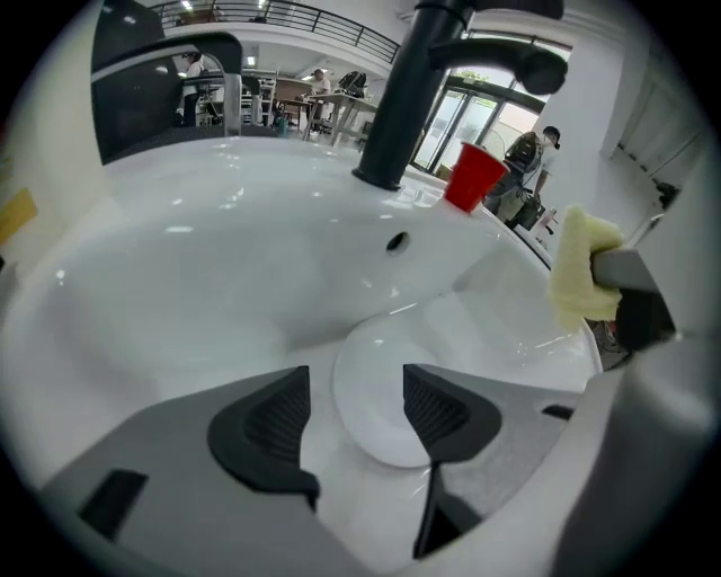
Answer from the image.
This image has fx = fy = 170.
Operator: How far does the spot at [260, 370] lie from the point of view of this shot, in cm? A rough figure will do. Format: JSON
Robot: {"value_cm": 12}
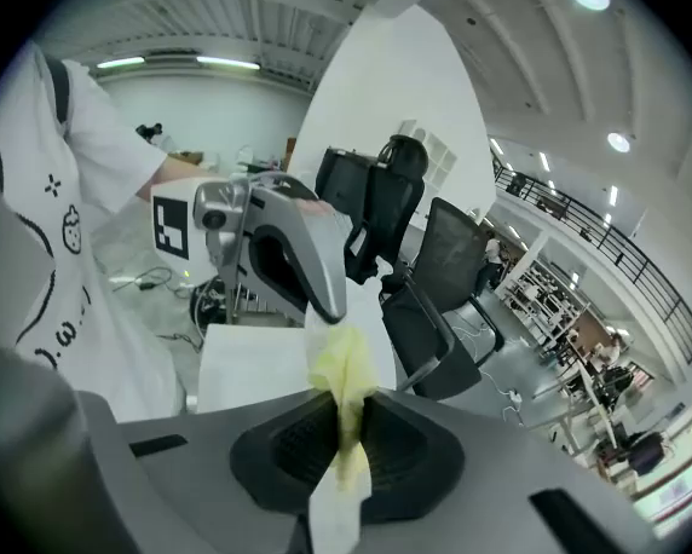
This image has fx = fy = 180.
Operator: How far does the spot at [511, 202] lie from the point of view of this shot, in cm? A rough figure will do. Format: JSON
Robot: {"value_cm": 386}
